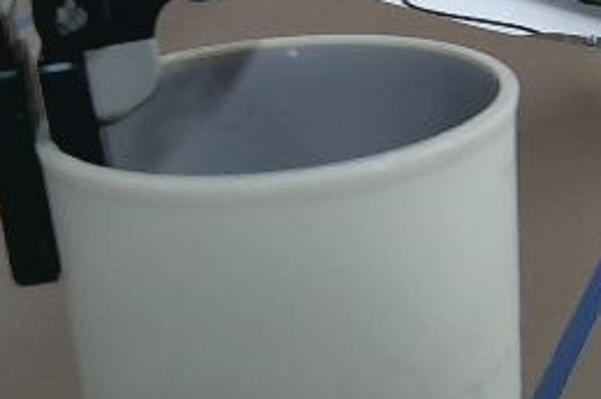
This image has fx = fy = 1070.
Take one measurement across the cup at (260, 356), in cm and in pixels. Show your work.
Actual size ~ 7.2 cm
Endpoints: (80, 359), (519, 352)
Apparent size = sqrt((519 - 80)**2 + (359 - 352)**2) = 439 px
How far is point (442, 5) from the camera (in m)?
0.906
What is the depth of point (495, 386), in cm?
17.3
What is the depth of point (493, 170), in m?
0.161
